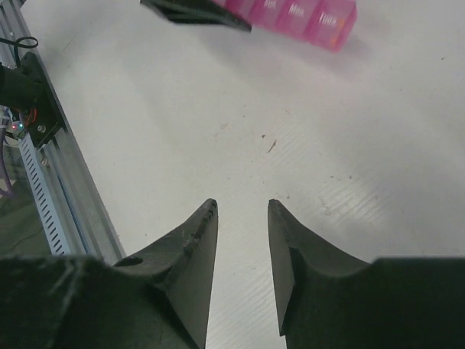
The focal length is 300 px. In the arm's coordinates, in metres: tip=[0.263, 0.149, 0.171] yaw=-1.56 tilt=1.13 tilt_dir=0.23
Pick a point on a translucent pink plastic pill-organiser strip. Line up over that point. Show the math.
Translucent pink plastic pill-organiser strip: pixel (313, 18)
Where the gripper would land: (312, 218)
Offset right in the image ≈ 0.026 m
Offset up in the image ≈ 0.154 m
Image right, in the arm's axes = (cos(yaw), sin(yaw)) = (cos(-1.56), sin(-1.56)) = (0.011, -1.000)
Image up, in the arm's axes = (-sin(yaw), cos(yaw)) = (1.000, 0.011)
Move = offset right · image right + offset up · image up = 0.026 · (0.011, -1.000) + 0.154 · (1.000, 0.011) = (0.154, -0.024) m
Goal = tip + move = (0.263, 0.149) + (0.154, -0.024) = (0.417, 0.125) m
Distance to move = √(0.154² + (-0.024)²) = 0.156 m
Lined up to begin with (within 0.02 m)? 0.156 ≥ 0.02, so no
